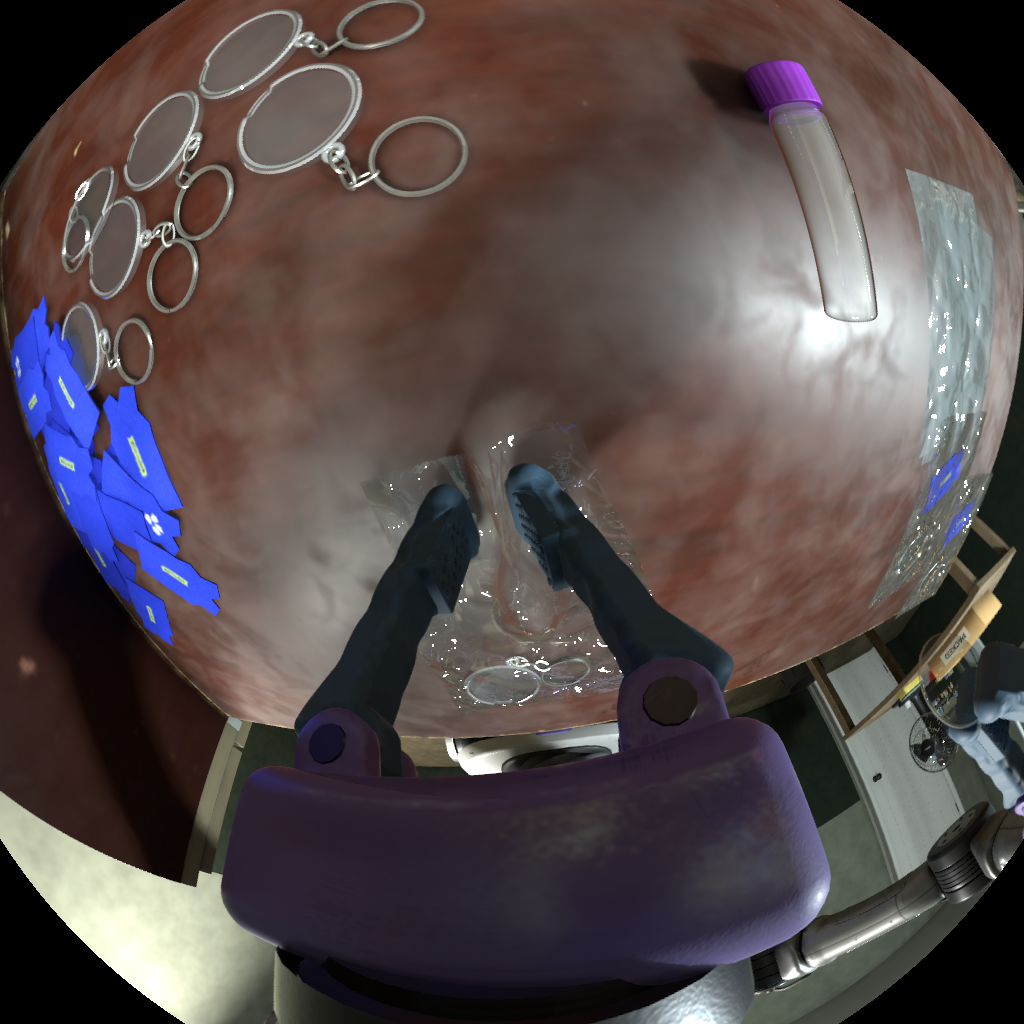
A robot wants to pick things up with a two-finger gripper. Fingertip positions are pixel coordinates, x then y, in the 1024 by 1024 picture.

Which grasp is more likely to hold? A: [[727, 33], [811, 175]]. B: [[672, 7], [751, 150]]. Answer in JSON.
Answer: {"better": "A", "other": "misses"}

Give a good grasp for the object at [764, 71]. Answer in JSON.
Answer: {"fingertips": [[730, 51], [811, 151]]}

